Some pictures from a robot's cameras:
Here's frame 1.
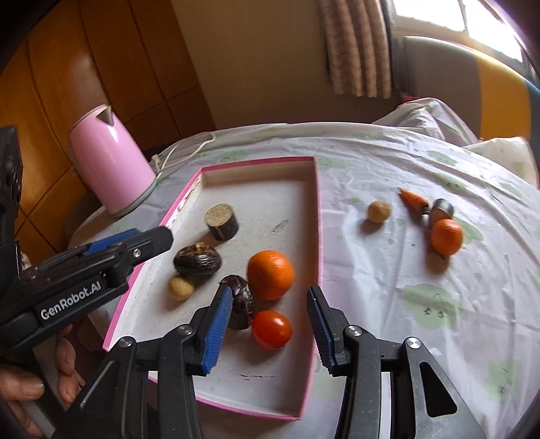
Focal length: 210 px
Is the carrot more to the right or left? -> right
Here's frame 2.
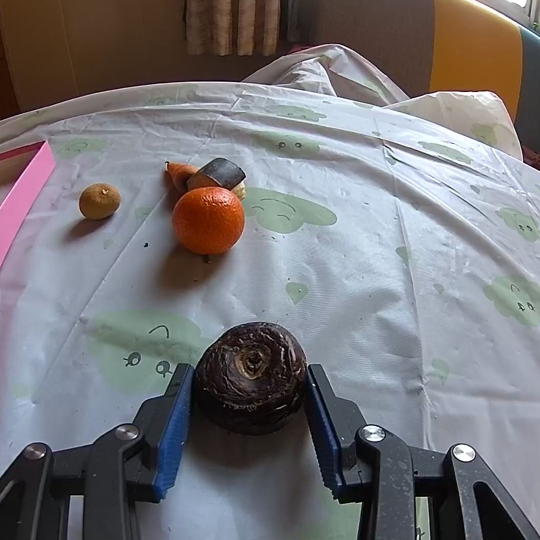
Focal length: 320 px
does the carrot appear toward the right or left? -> left
